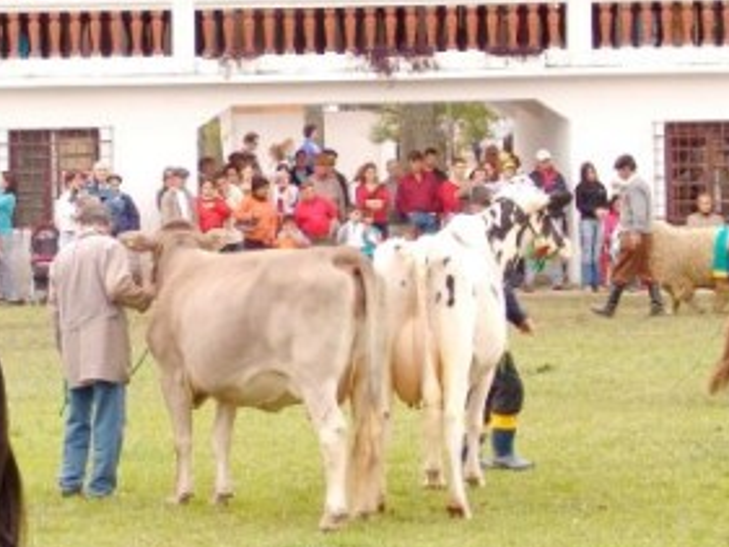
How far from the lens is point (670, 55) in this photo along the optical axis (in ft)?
123

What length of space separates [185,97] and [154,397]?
13.3 metres

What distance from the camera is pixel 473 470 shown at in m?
17.9

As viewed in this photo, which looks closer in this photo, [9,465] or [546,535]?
[9,465]

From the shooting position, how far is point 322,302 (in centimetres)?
1662

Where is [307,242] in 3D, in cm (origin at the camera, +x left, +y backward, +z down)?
(64, -3281, -35)

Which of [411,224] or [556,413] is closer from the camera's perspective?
[556,413]

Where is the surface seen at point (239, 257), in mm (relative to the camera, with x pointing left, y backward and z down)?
(735, -17256, -92)

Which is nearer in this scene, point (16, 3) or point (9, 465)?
point (9, 465)

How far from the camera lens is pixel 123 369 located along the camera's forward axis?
17.7 m

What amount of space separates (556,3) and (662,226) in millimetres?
5464

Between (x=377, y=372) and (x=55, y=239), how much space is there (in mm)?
18433

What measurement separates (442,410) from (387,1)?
20102 mm

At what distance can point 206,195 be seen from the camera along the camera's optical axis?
3295 cm

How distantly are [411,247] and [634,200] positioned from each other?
15671 millimetres

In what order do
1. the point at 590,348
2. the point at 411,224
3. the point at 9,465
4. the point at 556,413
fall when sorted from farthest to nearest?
the point at 411,224, the point at 590,348, the point at 556,413, the point at 9,465

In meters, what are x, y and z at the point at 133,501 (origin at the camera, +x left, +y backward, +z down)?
(1.39, -17.55, 1.38)

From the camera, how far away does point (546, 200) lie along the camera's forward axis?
62.7ft

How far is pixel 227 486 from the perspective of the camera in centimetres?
1738

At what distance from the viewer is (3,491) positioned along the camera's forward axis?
12190mm

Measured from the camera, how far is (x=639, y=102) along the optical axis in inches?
1476

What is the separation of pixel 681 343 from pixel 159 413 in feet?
23.1

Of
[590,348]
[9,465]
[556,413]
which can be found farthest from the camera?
[590,348]
